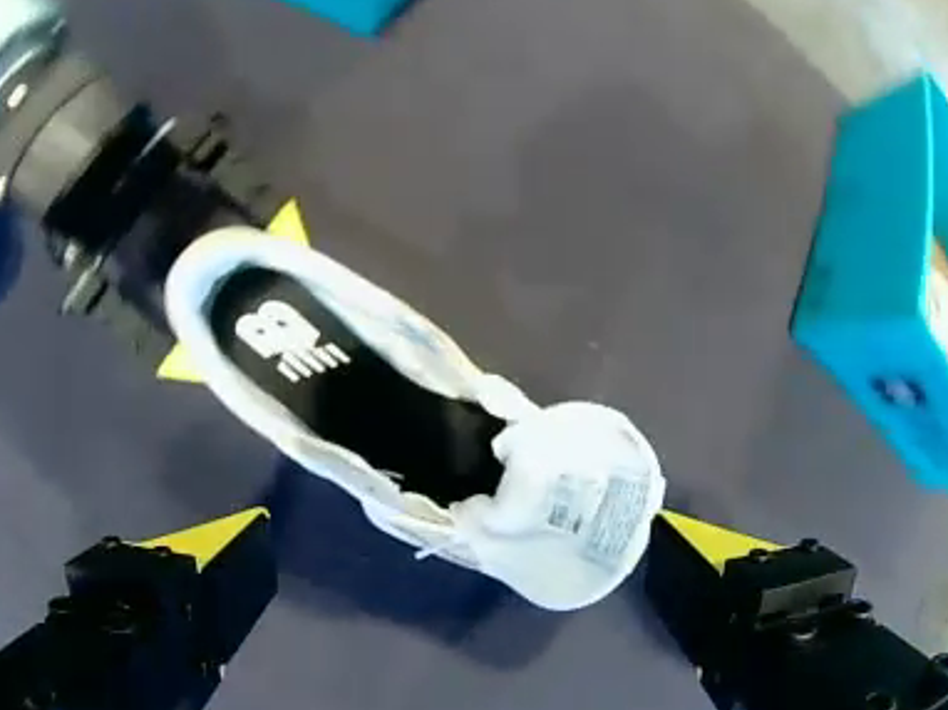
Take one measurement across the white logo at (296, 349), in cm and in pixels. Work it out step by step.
Physical size ≈ 5.0 cm
Edges: (253, 313), (324, 372)
Size in the image = sqrt((324 - 253)^2 + (372 - 313)^2) = 92 px
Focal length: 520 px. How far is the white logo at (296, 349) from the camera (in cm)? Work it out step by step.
Depth = focal length * physical size / size in the image = 520 * 5.0 / 92 = 28.3 cm
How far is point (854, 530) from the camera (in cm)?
40.4
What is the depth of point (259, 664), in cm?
28.0
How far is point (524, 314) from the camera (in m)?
0.340
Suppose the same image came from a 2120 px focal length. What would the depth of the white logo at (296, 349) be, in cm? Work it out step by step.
Depth = focal length * physical size / size in the image = 2120 * 5.0 / 92 = 115.2 cm
